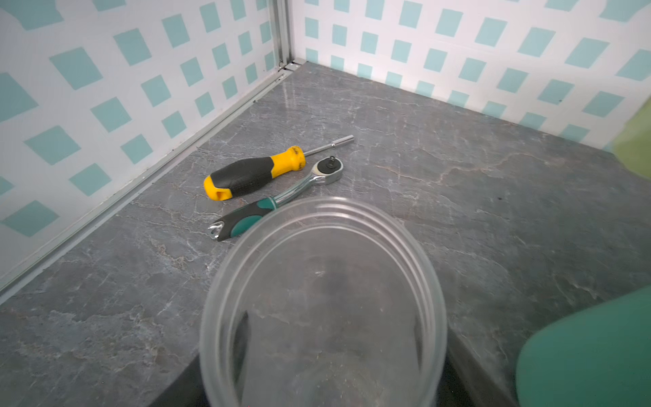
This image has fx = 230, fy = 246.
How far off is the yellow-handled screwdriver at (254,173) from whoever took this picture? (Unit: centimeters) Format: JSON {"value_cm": 23.3}
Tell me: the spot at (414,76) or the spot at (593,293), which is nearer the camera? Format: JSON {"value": "spot at (593,293)"}
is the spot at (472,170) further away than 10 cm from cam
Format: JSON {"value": true}
